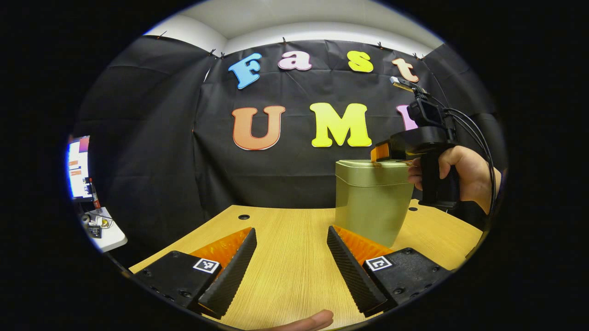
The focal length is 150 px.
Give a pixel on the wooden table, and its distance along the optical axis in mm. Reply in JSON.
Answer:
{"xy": [285, 257], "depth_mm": 334}

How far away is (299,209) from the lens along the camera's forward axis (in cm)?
71.2

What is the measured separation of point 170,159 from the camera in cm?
55.6

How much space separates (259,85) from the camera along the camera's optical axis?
0.732 meters

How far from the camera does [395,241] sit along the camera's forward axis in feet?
1.082

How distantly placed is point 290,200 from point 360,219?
510mm

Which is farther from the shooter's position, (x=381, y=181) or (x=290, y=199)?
(x=290, y=199)

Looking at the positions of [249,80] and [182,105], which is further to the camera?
[249,80]

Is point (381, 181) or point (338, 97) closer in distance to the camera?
point (381, 181)

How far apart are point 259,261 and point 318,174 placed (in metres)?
0.549

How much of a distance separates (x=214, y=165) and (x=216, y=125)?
0.262 m

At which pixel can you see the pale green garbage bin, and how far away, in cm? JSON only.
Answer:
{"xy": [373, 202], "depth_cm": 27.4}

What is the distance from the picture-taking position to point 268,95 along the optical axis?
74.3 centimetres

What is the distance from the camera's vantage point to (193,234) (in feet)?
1.308

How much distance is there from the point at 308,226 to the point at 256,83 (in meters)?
0.909

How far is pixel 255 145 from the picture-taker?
751 millimetres

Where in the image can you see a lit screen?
(80,168)

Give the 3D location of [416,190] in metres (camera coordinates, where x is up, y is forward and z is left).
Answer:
(-0.147, 0.662, -0.770)

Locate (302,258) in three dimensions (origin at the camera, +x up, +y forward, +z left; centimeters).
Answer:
(-27.4, 32.9, -2.7)

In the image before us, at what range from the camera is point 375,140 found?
0.705 meters
